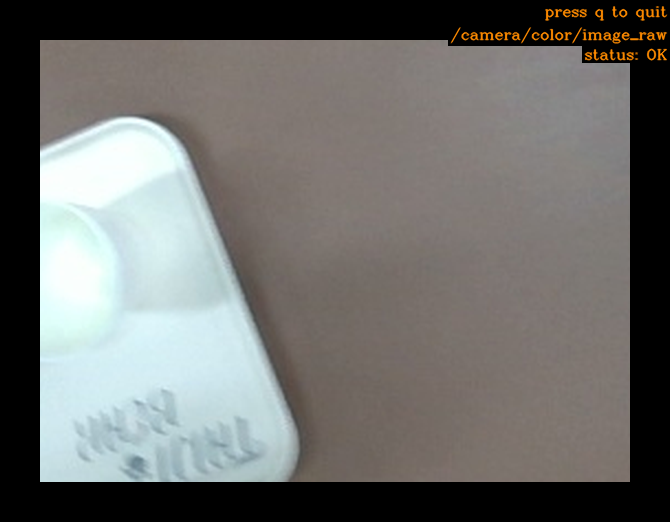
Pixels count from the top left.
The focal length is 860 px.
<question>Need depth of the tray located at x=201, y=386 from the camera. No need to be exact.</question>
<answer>47 centimetres.</answer>
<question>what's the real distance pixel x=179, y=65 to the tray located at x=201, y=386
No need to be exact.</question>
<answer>18 centimetres.</answer>
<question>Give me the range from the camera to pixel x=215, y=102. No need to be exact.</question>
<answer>46 centimetres.</answer>
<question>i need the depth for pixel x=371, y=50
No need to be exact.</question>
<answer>45 centimetres.</answer>
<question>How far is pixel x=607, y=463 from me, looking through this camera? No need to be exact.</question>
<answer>45 centimetres.</answer>
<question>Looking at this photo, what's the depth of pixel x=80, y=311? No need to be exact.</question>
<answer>47 centimetres.</answer>
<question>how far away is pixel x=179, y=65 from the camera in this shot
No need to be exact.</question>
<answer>46 centimetres.</answer>
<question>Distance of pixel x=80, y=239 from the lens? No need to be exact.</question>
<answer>46 centimetres.</answer>
